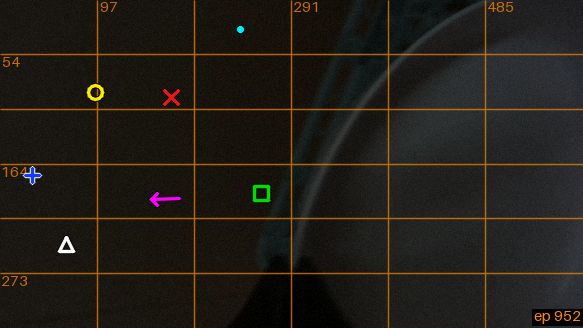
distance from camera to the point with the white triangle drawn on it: 35.0 cm.
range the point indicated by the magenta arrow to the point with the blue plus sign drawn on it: 12.7 cm.
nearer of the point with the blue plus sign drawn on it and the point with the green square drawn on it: The point with the blue plus sign drawn on it.
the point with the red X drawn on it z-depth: 38.2 cm.
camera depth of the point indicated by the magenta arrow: 39.6 cm.
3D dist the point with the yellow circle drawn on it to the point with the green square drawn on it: 27.2 cm.
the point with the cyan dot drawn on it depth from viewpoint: 41.5 cm.
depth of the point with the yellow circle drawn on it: 33.4 cm.
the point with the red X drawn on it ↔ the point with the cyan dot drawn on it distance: 13.5 cm.
